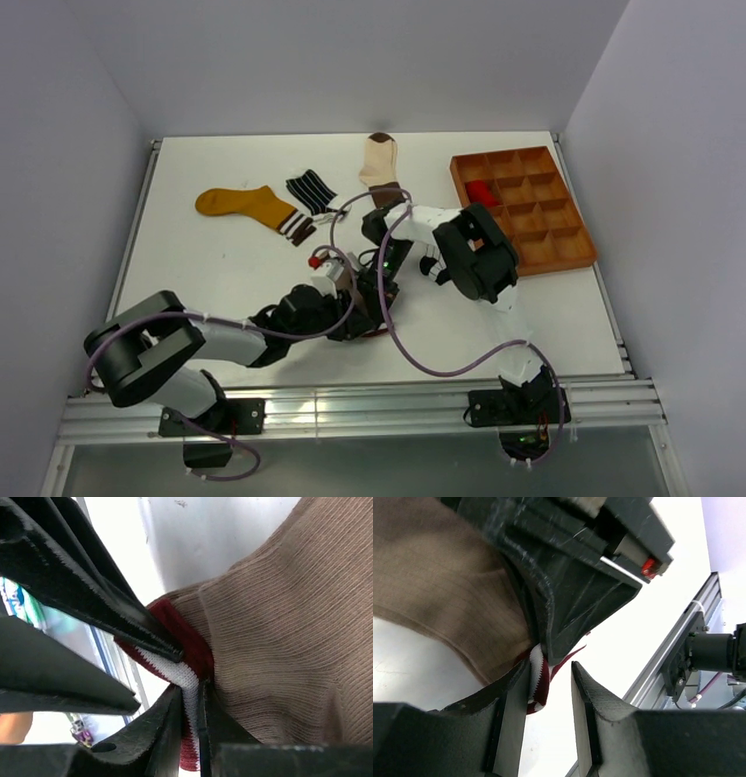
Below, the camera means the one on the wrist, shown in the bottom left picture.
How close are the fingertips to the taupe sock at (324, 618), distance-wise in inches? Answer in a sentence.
Measured from the fingertips, the taupe sock at (324, 618) is 3.0 in away.

